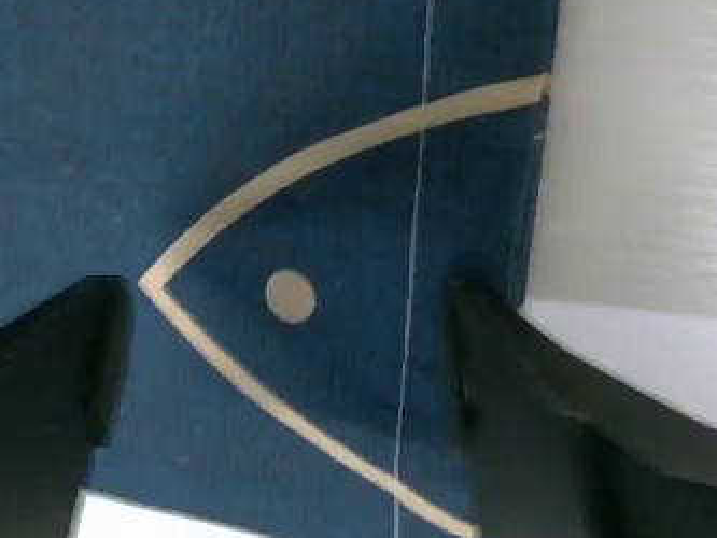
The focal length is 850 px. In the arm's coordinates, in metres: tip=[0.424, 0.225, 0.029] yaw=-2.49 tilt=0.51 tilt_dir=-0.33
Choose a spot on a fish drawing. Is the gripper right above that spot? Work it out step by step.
Fish drawing: pixel (289, 300)
Going straight down, the gripper lands at: (296, 269)
Error right in the image ≈ -0.002 m
Error up in the image ≈ -0.007 m
Image right, in the arm's axes = (cos(yaw), sin(yaw)) = (cos(-2.49), sin(-2.49)) = (-0.795, -0.606)
Image up, in the arm's axes = (-sin(yaw), cos(yaw)) = (0.606, -0.795)
Move = error right × image right + error up × image up = -0.002 × (-0.795, -0.606) + (-0.007) × (0.606, -0.795) = (-0.003, 0.007) m
New position = tip + move = (0.424, 0.225) + (-0.003, 0.007) = (0.421, 0.232) m
Distance to move = √((-0.003)² + 0.007²) = 0.008 m
Lined up (within 0.02 m)? 0.008 < 0.02, so yes
